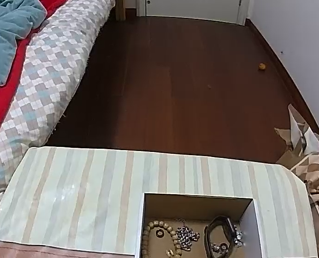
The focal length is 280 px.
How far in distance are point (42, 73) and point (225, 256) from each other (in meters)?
0.66

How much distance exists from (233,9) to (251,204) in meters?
2.28

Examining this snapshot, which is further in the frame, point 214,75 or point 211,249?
point 214,75

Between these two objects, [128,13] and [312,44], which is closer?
[312,44]

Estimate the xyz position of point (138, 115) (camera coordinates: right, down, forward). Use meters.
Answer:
(-0.099, -0.066, 1.357)

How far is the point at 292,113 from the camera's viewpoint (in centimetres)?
105.8

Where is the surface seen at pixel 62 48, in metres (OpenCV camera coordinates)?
(-0.306, -0.278, 0.866)

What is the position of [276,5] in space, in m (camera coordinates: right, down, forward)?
(0.824, -0.912, 1.754)

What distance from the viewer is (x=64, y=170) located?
52.3 centimetres

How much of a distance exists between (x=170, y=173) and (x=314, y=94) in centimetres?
118.6

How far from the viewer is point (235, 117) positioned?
1.41 m

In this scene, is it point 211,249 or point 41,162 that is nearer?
point 211,249

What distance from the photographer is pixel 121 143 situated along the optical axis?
1.22m

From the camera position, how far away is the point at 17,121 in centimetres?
59.2

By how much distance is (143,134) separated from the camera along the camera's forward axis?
1262mm

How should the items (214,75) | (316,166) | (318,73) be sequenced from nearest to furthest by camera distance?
(316,166) < (318,73) < (214,75)

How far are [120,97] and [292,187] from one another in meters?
1.08

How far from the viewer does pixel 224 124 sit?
135.6 centimetres

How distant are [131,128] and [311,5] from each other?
119.3 centimetres

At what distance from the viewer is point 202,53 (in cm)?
188.9

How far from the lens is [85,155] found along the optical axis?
556 mm

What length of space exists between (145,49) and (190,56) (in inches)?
11.85

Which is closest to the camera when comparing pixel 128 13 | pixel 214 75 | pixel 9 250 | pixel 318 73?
pixel 9 250
